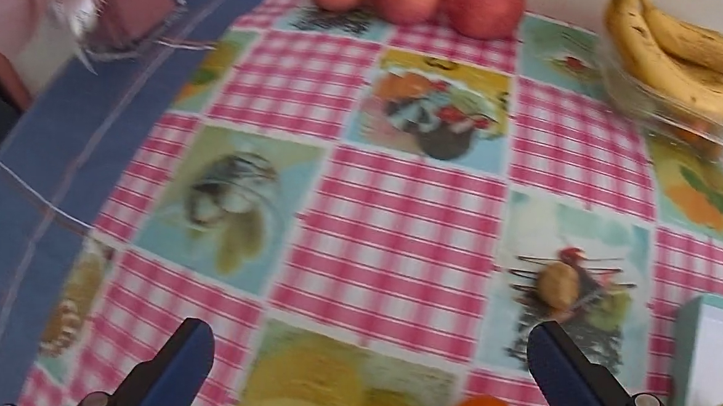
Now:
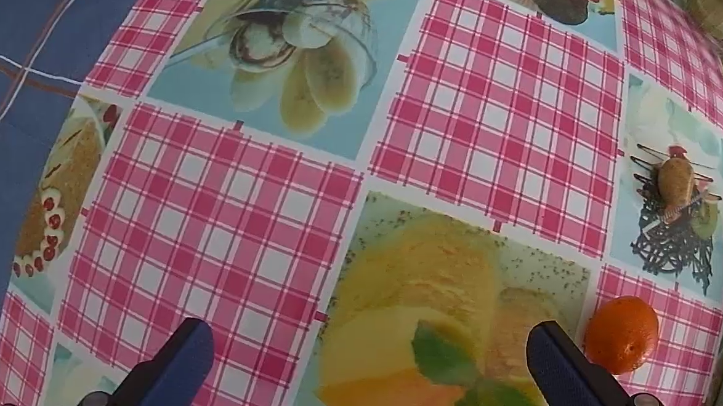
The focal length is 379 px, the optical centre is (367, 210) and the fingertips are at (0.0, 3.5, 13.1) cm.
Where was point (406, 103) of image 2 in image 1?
[299, 251]
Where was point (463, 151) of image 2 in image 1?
[340, 286]
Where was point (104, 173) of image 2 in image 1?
[104, 294]
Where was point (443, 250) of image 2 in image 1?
[319, 360]
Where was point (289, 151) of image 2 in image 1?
[218, 289]
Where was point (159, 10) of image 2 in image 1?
[142, 177]
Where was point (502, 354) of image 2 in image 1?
out of view
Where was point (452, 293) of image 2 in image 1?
[324, 391]
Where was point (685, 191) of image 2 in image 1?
[560, 293]
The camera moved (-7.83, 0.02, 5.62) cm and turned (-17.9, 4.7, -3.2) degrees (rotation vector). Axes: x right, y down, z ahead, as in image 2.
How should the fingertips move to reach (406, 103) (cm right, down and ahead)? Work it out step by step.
In image 1: (299, 251)
Lens distortion: small
With the camera's turn undone = (299, 251) rotated by (17.9, -4.7, 3.2) degrees = (266, 126)
Parallax in x = 266 - 406 = -140 px
Pixels from centre = 266 - 367 = -101 px
Depth = (focal length * move right - pixels from centre * move ahead) / parallax = (379 * (-7.83) - (-101) * 5.62) / (-140) = (-2967.57 - (-567.62)) / (-140) = -2399.95 / (-140) = 17.1 cm
Right of the camera ≈ 1.8 cm
Down from the camera ≈ -5.0 cm
Offset = (right, down, depth) - fingertips = (1.8, -5.0, 17.1) - (0.0, 3.5, 13.1) = (1.8, -8.5, 4.0) cm
Between the fingers? no
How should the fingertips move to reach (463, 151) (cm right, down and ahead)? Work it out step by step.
In image 1: (340, 286)
Lens distortion: small
With the camera's turn undone = (340, 286) rotated by (17.9, -4.7, 3.2) degrees = (308, 164)
Parallax in x = 308 - 463 = -155 px
Pixels from centre = 308 - 367 = -59 px
Depth = (focal length * move right - pixels from centre * move ahead) / parallax = (379 * (-7.83) - (-59) * 5.62) / (-155) = (-2967.57 - (-331.58)) / (-155) = -2635.99 / (-155) = 17.0 cm
Right of the camera ≈ 4.5 cm
Down from the camera ≈ -2.7 cm
Offset = (right, down, depth) - fingertips = (4.5, -2.7, 17.0) - (0.0, 3.5, 13.1) = (4.5, -6.2, 3.9) cm
Between the fingers? no
